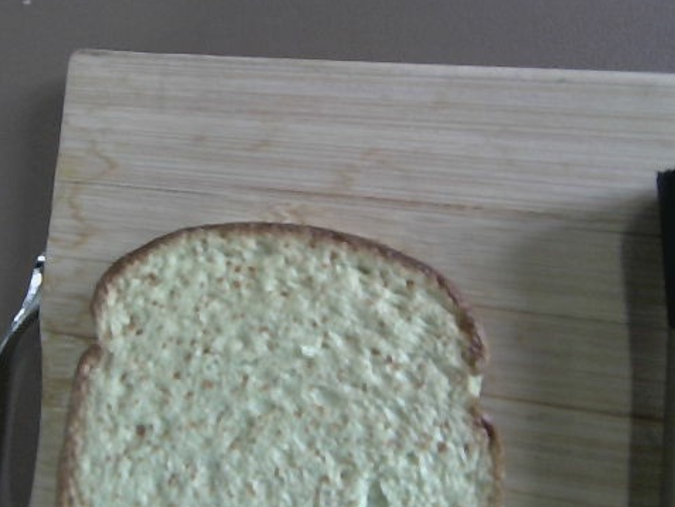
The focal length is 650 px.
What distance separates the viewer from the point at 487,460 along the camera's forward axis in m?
0.154

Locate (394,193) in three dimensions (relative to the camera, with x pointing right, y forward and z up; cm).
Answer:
(1.5, 17.6, 1.6)

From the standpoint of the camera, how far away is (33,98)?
21.5 centimetres

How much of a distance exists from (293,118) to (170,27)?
0.060 metres

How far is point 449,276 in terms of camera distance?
0.173 m

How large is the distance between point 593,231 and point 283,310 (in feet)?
0.264

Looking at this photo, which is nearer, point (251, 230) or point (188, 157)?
point (251, 230)

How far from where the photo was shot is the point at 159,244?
167 millimetres

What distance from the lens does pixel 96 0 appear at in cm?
21.2

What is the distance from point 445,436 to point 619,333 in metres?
0.051

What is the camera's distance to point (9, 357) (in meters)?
0.208

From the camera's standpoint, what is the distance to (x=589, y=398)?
16.6 centimetres

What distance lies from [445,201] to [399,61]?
0.049 metres

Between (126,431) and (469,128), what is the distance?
118 mm

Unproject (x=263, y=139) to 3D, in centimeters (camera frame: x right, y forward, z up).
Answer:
(-2.1, 18.3, 3.2)

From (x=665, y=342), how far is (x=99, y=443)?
14.4 centimetres

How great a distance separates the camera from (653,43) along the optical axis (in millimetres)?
183

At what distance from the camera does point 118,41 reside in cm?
21.0

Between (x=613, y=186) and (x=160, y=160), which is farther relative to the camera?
(x=160, y=160)

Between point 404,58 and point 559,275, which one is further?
point 404,58

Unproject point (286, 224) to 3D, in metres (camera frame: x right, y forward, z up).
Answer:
(-0.013, 0.164, 0.007)
